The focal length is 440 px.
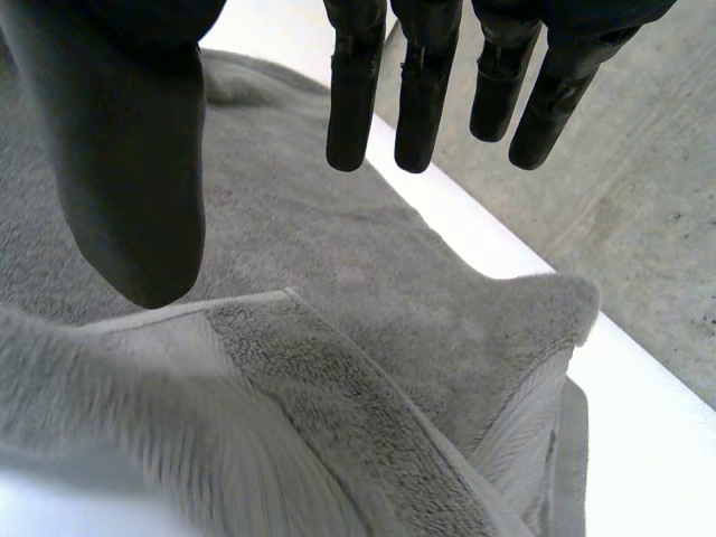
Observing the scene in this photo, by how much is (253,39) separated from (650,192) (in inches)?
28.63

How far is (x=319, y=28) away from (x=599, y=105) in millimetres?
539

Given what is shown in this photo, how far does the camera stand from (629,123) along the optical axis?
0.60 m

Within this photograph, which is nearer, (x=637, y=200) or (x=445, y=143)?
(x=637, y=200)

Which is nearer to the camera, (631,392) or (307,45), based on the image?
(631,392)

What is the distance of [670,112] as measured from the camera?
1.860 ft

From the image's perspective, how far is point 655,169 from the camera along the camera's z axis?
57.5cm

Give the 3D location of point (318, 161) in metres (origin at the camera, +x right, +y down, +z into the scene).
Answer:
(-0.037, -0.105, 0.451)

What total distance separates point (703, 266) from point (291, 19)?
78.7 cm

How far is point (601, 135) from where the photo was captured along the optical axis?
0.63 metres

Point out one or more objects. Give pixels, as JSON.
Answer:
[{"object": "cloth", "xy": [337, 281]}]

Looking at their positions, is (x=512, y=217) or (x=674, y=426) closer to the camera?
(x=674, y=426)

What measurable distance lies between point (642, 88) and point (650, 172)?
11.8 centimetres

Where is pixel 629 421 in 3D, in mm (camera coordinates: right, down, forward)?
(234, 133, 371)

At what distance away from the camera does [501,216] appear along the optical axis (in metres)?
0.73

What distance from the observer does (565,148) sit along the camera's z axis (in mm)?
662

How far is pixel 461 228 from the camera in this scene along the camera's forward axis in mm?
568

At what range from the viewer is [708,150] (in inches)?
21.10
